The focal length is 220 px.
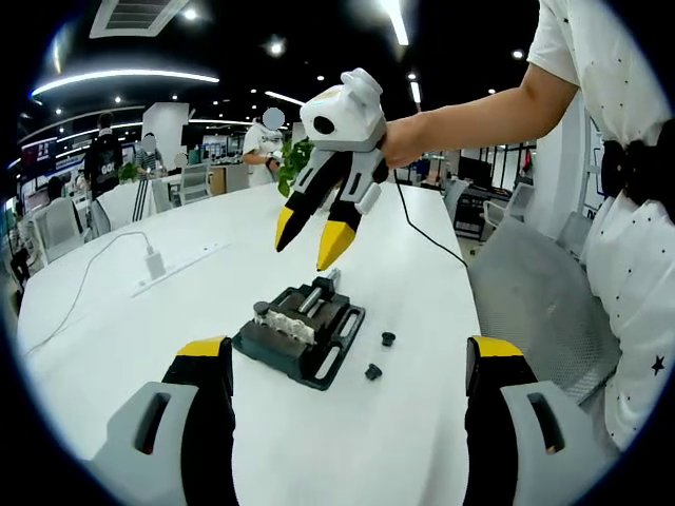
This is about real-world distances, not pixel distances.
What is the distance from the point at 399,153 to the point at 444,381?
269mm

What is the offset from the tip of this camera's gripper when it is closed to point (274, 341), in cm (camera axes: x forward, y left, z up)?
(9.3, 7.7, -4.0)

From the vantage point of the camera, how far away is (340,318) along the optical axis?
0.969ft

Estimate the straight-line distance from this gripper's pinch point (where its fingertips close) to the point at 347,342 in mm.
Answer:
159

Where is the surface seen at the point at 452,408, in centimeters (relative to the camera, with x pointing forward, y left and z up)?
(17.1, -11.6, -17.5)

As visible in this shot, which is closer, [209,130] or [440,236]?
[440,236]

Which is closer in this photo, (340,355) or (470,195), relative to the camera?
(340,355)

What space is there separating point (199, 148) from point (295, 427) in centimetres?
449.4

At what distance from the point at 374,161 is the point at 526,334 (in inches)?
12.06

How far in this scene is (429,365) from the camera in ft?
0.765

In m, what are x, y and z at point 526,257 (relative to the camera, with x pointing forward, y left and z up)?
(0.302, -0.326, -0.021)

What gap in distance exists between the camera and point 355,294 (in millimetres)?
372

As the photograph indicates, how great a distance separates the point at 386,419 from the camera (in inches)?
6.61

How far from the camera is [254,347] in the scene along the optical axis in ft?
0.696

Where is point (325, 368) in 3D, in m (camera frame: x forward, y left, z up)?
(0.227, 0.023, -0.140)

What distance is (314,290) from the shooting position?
31.0cm

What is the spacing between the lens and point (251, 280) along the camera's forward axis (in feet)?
1.249

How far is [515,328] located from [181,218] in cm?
104.0

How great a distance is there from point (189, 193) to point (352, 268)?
10.034 ft

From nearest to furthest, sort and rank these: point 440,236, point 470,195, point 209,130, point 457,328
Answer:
point 457,328 → point 440,236 → point 470,195 → point 209,130

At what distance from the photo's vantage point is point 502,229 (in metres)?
0.401

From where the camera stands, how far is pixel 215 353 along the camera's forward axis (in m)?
0.078

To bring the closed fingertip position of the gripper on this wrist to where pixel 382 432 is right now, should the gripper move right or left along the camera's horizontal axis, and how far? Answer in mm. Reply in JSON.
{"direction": "right", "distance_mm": 31}

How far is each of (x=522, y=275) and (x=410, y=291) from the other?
0.211m

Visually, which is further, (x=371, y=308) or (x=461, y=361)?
(x=371, y=308)

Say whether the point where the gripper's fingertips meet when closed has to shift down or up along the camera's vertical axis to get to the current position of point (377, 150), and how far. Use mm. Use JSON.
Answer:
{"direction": "up", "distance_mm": 156}

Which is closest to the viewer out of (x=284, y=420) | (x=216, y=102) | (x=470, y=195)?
(x=284, y=420)
